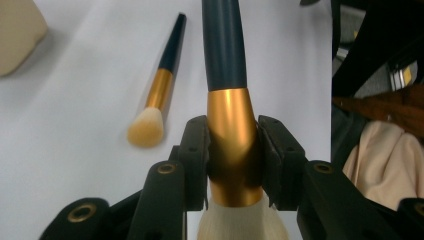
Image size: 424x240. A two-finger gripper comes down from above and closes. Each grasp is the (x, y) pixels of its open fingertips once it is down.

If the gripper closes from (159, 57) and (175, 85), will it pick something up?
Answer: No

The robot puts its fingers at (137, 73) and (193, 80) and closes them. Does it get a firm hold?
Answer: Yes

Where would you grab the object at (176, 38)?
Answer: [[149, 66], [185, 76]]

